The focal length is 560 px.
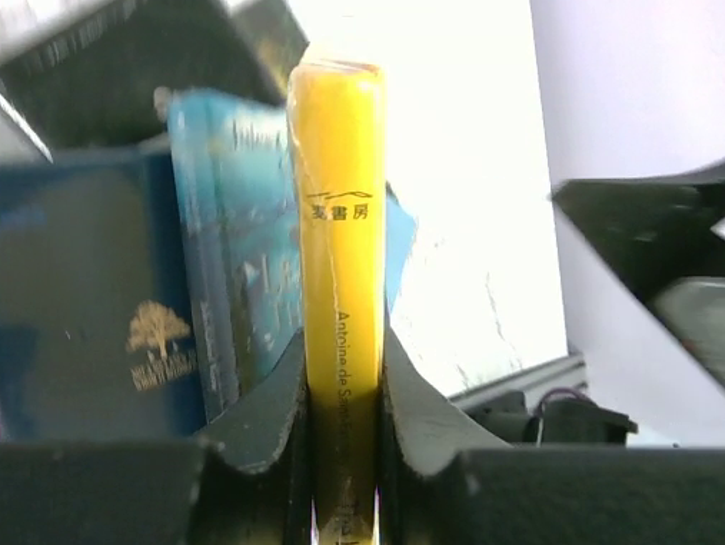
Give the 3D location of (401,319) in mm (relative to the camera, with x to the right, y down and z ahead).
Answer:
(36, 44, 526)

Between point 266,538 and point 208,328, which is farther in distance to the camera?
point 208,328

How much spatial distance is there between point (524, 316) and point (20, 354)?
588 millimetres

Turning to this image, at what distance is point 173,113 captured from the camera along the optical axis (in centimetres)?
25.8

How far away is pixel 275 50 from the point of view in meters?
0.418

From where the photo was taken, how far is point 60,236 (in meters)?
0.246

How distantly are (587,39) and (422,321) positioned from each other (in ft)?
1.703

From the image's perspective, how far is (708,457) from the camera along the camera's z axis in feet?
0.112

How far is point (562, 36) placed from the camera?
0.816m

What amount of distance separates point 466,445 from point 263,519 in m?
0.029

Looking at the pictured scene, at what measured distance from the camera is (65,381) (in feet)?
0.795

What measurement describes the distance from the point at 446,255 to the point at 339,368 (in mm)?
502

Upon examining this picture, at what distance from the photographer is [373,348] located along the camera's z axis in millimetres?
99

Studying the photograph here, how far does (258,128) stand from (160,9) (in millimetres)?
116

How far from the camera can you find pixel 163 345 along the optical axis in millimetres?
272

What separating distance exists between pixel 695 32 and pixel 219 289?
731 mm

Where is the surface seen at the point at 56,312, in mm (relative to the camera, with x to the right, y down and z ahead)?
(-134, 18, 242)

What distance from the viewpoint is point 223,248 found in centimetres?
25.7

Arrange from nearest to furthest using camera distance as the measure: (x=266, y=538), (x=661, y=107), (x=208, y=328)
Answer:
(x=266, y=538) < (x=208, y=328) < (x=661, y=107)

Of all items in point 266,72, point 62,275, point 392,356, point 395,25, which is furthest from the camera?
point 395,25

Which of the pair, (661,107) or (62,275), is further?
(661,107)

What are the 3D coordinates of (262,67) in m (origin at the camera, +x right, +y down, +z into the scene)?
(-0.067, -0.138, 0.375)

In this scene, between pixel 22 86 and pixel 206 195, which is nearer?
pixel 206 195
